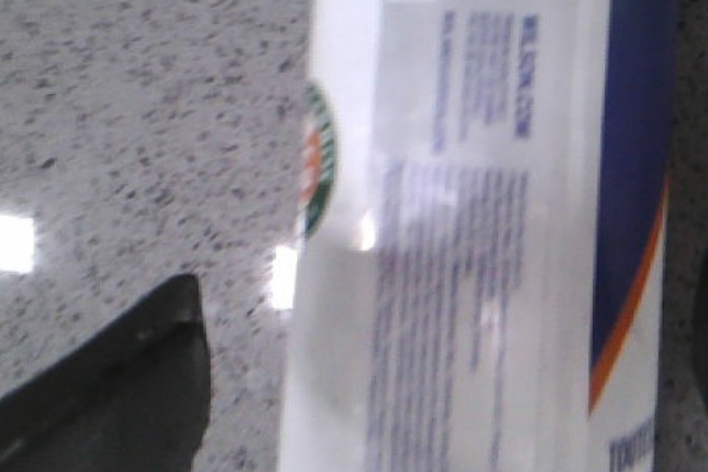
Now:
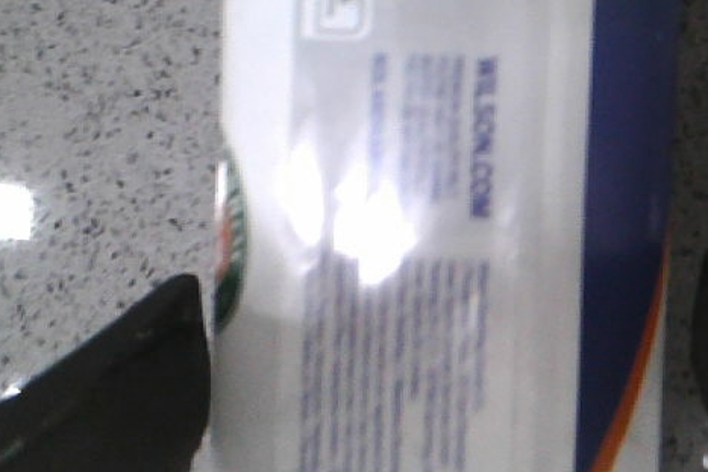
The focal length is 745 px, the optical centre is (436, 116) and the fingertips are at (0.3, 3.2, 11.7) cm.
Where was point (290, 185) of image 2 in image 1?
[376, 111]
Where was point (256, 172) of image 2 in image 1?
[345, 108]
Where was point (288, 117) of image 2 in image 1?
[374, 63]
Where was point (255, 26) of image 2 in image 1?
out of view
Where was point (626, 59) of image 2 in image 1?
[636, 23]
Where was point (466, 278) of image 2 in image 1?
[511, 184]
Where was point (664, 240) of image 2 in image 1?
[664, 171]
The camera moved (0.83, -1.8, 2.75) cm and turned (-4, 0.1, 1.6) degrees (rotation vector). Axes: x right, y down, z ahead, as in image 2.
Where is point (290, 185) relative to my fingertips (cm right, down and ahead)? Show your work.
In image 1: (376, 111)
Lens distortion: small
Without the rotation = (376, 111) rotated by (4, -0.1, -1.6) degrees = (374, 61)
Disparity in y = 61 - 185 = -124 px
Pixels from centre = 61 - 116 = -55 px
Depth = (focal length * move down - pixels from centre * move ahead) / disparity = (745 * (-1.8) - (-55) * 2.75) / (-124) = (-1341 - (-151.25)) / (-124) = -1189.75 / (-124) = 9.6 cm
Right of the camera = (x - centre x) * depth / focal length = (290 - 436) * 9.6 / 745 = -1.9 cm
Down from the camera = (y - centre y) * depth / focal length = (185 - 116) * 9.6 / 745 = 0.9 cm
From the fingertips = (right, down, depth) - fingertips = (-1.9, 0.9, 9.6) - (0.3, 3.2, 11.7) = (-2.2, -2.3, -2.1) cm
Would closing now pinch that exact spot? no
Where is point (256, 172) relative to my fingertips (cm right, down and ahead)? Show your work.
In image 1: (345, 108)
Lens distortion: small
Without the rotation = (345, 108) rotated by (4, -0.1, -1.6) degrees = (342, 58)
Disparity in y = 58 - 172 = -114 px
Pixels from centre = 58 - 116 = -58 px
Depth = (focal length * move down - pixels from centre * move ahead) / disparity = (745 * (-1.8) - (-58) * 2.75) / (-114) = (-1341 - (-159.5)) / (-114) = -1181.5 / (-114) = 10.4 cm
Right of the camera = (x - centre x) * depth / focal length = (256 - 436) * 10.4 / 745 = -2.5 cm
Down from the camera = (y - centre y) * depth / focal length = (172 - 116) * 10.4 / 745 = 0.8 cm
From the fingertips = (right, down, depth) - fingertips = (-2.5, 0.8, 10.4) - (0.3, 3.2, 11.7) = (-2.8, -2.4, -1.3) cm
Would closing now pinch that exact spot? no
